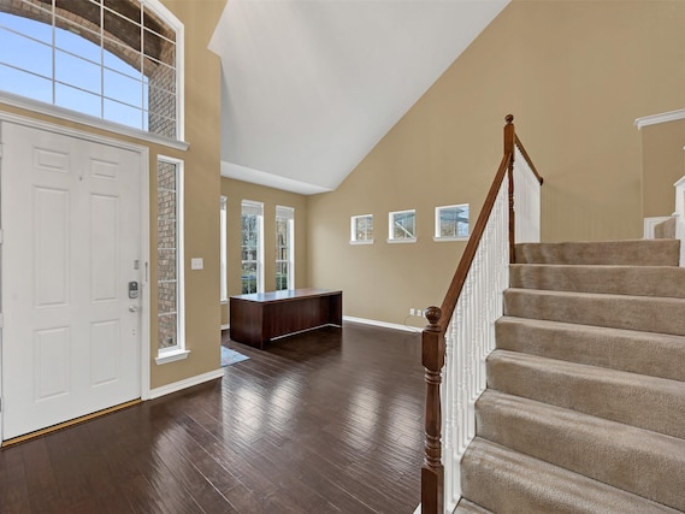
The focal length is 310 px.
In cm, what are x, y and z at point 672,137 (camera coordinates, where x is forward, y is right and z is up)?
(307, 307, 111)

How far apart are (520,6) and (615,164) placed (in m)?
2.59

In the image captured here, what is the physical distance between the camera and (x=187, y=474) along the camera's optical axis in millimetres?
1944

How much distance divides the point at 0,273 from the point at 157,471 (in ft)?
5.92

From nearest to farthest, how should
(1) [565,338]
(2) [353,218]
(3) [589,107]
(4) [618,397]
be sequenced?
1. (4) [618,397]
2. (1) [565,338]
3. (3) [589,107]
4. (2) [353,218]

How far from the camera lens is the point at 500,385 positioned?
192cm

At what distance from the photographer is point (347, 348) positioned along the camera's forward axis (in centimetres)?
466

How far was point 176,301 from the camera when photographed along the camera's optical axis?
324 cm

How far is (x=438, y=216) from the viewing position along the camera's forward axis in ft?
17.8

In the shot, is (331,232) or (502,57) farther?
(331,232)

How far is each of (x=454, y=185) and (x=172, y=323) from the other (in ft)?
14.7

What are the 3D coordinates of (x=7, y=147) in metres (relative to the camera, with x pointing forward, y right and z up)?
(2.20, -2.45, 0.80)

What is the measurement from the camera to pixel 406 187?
5744mm

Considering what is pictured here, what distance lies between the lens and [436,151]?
5.36 m

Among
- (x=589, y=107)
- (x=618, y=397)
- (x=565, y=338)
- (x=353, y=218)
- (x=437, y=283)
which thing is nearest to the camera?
(x=618, y=397)

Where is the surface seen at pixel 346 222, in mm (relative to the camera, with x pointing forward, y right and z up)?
(6700, 61, 744)

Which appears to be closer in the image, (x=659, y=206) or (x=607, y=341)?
(x=607, y=341)

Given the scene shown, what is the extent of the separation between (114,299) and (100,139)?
4.63 ft

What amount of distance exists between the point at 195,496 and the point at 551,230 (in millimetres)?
4681

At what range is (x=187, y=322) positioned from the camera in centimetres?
325

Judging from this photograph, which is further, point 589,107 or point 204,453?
point 589,107

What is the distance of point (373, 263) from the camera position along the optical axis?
246 inches

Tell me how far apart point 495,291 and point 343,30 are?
380 centimetres
